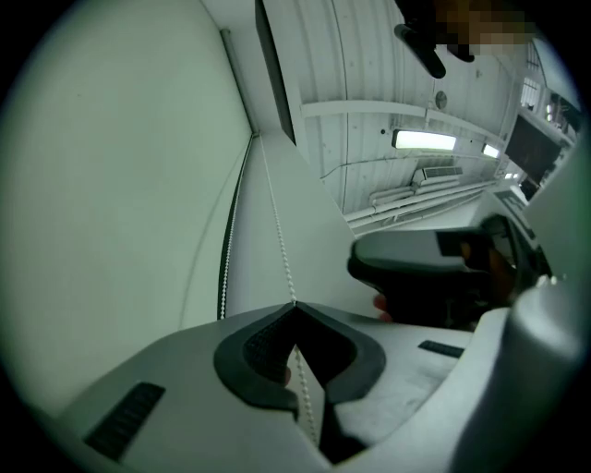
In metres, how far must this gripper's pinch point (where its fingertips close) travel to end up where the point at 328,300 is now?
0.090

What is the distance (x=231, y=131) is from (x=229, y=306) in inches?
20.27

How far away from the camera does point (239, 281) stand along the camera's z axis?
224mm

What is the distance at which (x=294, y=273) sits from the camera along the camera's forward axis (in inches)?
8.52

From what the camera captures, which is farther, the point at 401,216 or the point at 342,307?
the point at 401,216

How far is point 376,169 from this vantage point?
5.412 ft

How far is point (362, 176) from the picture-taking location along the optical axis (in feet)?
5.635

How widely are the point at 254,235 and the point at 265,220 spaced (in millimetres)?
43

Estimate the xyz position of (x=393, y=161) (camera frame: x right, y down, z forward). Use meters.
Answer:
(1.365, -1.040, 1.563)

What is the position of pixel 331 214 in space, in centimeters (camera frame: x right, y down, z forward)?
(7.3, -4.3, 27.3)

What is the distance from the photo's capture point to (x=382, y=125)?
1.184 metres

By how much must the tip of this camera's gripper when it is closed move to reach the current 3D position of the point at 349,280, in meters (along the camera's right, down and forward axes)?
(0.071, 0.012, 0.082)

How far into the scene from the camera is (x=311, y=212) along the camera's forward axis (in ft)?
0.952

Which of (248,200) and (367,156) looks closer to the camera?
(248,200)

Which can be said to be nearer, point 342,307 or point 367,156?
point 342,307

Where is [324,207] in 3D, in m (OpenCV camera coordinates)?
(0.062, -0.061, 0.290)

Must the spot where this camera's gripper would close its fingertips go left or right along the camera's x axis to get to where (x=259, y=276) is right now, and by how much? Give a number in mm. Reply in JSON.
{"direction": "left", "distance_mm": 67}

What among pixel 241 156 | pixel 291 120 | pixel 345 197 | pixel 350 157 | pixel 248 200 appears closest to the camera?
pixel 248 200

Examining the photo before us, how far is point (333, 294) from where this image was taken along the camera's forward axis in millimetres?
186

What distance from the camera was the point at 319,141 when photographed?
4.220ft

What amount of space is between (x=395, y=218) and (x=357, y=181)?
3.008 feet

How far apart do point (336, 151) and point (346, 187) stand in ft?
1.889

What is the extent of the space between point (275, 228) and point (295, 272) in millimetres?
105

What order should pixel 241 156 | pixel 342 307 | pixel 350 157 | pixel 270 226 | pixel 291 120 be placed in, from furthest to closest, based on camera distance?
1. pixel 350 157
2. pixel 291 120
3. pixel 241 156
4. pixel 270 226
5. pixel 342 307

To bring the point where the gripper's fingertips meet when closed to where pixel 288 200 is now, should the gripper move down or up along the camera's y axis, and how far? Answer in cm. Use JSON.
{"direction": "up", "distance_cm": 13.8}

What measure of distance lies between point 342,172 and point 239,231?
66.99 inches

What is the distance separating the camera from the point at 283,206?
1.048 feet
